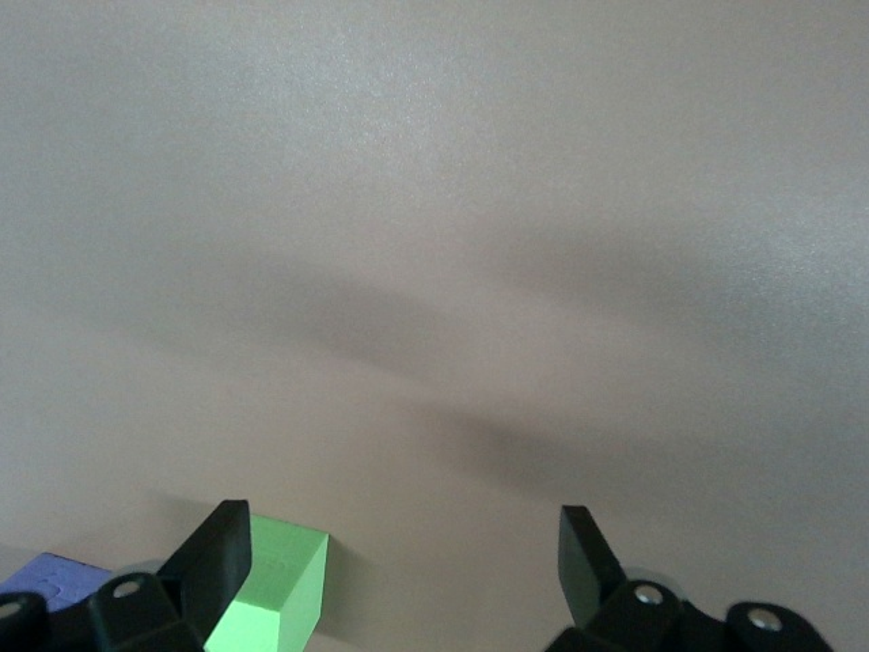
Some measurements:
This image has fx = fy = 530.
gripper lateral delta to the purple block at x=56, y=577 (cm; use signs: + is right):
-23
the green block at x=280, y=591 from fingertips, gripper axes (cm; positive means right and up and forward):
(-7, -7, 8)
the purple block at x=56, y=577 ahead of fingertips along the gripper's axis (cm):
15
